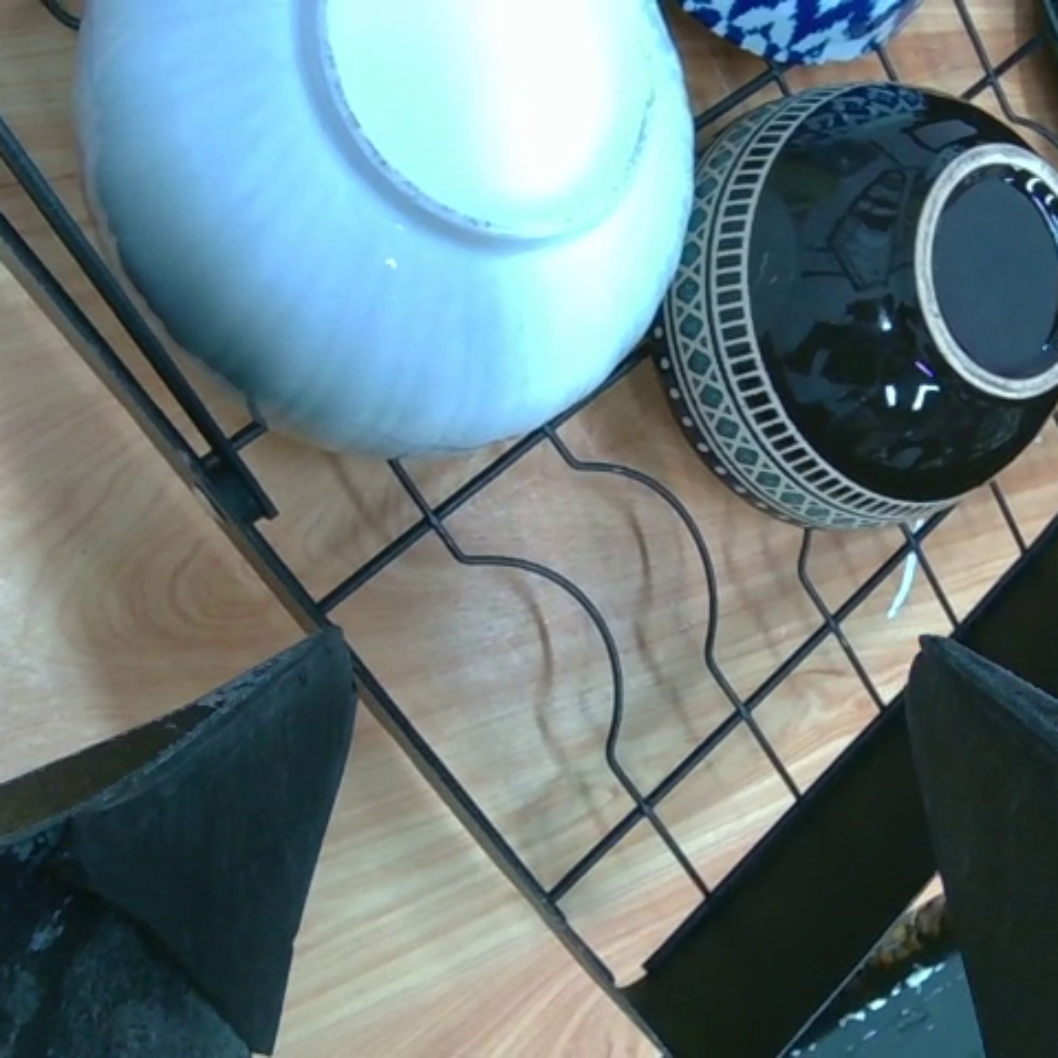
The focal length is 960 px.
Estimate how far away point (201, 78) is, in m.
0.138
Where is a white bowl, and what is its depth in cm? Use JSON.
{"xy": [351, 199], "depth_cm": 14.0}
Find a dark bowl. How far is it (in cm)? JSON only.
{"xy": [880, 287], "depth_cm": 19.3}
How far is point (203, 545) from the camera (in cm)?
21.1
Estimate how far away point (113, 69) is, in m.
0.145
